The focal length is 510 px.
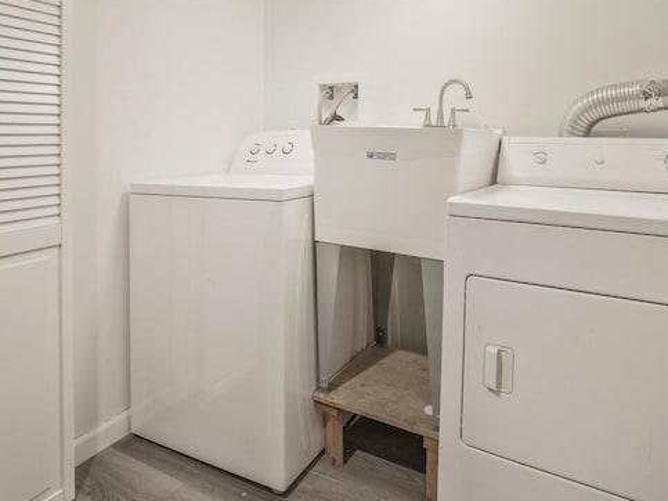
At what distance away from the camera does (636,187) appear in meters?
1.46

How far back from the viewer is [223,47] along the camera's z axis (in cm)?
225

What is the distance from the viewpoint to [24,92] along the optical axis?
138 cm

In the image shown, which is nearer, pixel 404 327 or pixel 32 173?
pixel 32 173

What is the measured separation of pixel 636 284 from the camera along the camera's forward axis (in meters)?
1.02

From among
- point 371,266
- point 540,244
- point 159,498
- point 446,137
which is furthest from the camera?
point 371,266

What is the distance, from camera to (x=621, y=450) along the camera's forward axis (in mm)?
1074

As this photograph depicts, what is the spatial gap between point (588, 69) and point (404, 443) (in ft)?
5.02

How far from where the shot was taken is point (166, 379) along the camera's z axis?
1.86 meters

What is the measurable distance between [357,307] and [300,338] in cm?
34

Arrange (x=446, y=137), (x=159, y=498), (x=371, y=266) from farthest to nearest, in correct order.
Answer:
(x=371, y=266) → (x=159, y=498) → (x=446, y=137)

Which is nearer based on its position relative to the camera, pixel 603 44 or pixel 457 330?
pixel 457 330

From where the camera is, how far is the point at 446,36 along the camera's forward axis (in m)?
1.99

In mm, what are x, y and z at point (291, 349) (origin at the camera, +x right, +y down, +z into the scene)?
(-135, 316, 1654)

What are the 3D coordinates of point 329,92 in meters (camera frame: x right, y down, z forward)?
(-0.02, -0.72, 2.31)

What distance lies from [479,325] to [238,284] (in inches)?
31.2

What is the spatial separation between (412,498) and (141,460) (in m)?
0.96

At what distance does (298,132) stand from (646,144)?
1295 mm

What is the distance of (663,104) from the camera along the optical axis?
1493 millimetres

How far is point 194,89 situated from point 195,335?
40.2 inches

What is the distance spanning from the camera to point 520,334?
1164 mm

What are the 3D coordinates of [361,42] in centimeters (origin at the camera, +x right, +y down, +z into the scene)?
(12, -90, 219)
